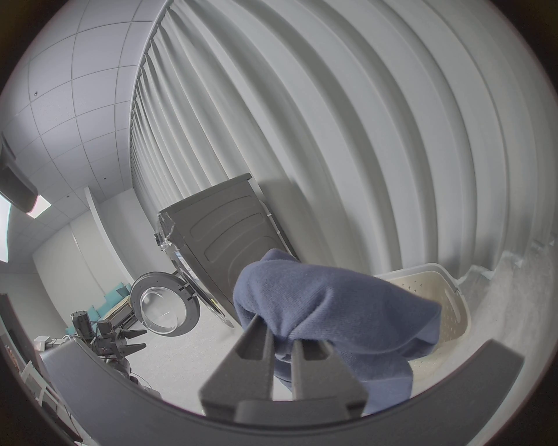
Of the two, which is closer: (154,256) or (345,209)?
(345,209)

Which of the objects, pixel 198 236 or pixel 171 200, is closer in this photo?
pixel 198 236

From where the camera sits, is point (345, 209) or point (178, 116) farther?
point (178, 116)

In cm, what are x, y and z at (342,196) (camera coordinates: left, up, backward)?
(-29.2, 12.1, -66.6)

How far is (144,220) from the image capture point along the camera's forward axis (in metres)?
3.26

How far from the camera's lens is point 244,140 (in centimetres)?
69.7

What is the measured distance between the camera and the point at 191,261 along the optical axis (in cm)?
40.9

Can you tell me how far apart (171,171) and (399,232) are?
5.982ft

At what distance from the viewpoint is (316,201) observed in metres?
0.66

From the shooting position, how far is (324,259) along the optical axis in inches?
34.18

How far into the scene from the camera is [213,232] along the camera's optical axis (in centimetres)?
47.8

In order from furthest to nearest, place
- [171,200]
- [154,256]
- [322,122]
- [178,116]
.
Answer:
1. [154,256]
2. [171,200]
3. [178,116]
4. [322,122]

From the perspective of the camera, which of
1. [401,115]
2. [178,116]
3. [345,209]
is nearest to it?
[401,115]

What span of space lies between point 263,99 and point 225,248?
0.63 m

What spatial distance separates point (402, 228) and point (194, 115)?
56.10 inches

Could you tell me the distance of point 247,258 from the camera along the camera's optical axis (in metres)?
0.55

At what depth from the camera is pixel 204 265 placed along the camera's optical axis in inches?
17.07

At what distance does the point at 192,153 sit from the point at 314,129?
0.94m

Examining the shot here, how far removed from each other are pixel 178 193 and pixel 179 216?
4.231 feet

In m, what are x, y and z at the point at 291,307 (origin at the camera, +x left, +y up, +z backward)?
(-0.006, -0.042, -0.068)

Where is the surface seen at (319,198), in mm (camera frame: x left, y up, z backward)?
(-178, 107, -657)

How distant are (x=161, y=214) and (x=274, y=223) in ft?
1.51

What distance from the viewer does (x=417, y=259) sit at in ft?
1.69
